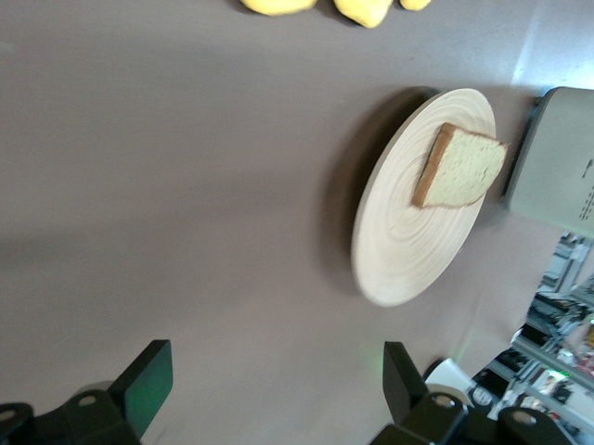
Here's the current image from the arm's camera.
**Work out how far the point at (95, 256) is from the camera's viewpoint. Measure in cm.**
Around 26.5 cm

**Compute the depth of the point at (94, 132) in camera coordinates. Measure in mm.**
Around 235 mm

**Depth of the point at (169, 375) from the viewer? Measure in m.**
Around 0.148 m

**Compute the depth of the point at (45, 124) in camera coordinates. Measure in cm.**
Around 21.7 cm

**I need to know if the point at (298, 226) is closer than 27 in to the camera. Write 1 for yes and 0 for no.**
1

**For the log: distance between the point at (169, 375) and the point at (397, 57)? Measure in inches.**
Around 14.8 in

